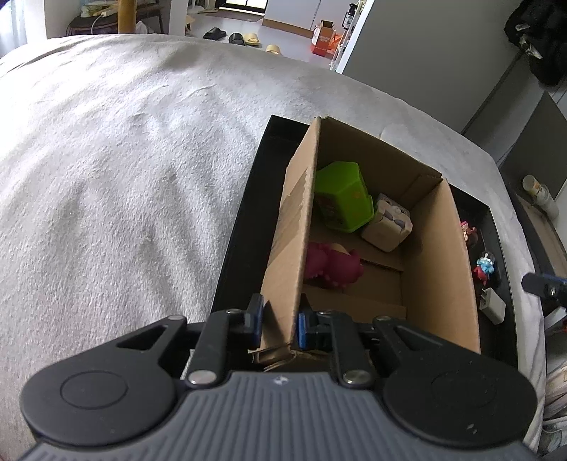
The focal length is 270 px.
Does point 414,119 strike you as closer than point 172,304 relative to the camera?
No

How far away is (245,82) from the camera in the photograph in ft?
1.500

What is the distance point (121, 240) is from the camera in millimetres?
231

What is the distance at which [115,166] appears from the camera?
0.899 ft

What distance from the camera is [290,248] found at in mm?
158

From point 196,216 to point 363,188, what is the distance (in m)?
0.167

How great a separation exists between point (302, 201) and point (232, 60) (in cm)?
53.1

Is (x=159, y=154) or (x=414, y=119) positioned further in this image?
(x=414, y=119)

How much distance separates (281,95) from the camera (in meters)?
0.449

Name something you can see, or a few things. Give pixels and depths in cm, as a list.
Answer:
- small white charger (493, 305): 28.4 cm
- dark red soft-looking toy (333, 264): 21.5 cm
- beige cube (387, 223): 24.6 cm
- cardboard box (443, 255): 21.3 cm
- green block (342, 196): 22.8 cm

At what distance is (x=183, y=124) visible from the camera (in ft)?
1.130

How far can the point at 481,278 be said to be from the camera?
1.042ft

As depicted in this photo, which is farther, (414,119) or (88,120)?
(414,119)

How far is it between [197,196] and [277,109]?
0.791ft

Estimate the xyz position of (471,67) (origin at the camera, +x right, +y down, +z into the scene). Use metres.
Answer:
(1.194, -1.049, 1.059)

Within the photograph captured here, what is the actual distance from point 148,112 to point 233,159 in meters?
0.182

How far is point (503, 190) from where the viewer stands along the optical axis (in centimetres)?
51.2

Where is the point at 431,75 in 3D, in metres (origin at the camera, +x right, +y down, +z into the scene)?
(0.944, -1.003, 1.224)
